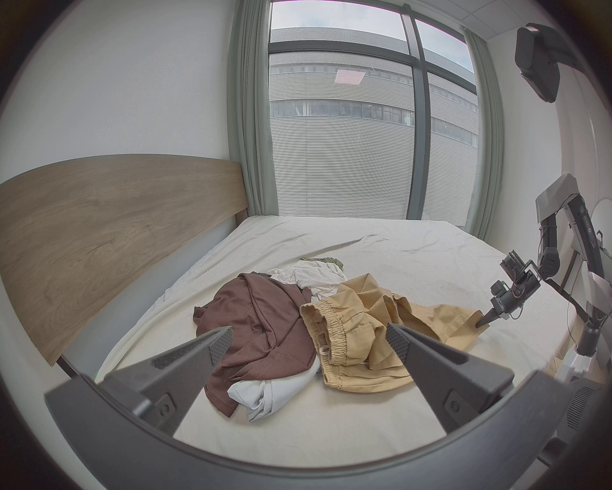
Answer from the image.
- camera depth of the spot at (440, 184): 51.9 inches.
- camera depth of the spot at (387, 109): 45.7 inches.
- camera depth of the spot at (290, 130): 49.7 inches.
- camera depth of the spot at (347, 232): 40.4 inches.
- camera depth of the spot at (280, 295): 17.3 inches.
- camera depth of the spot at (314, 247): 32.3 inches.
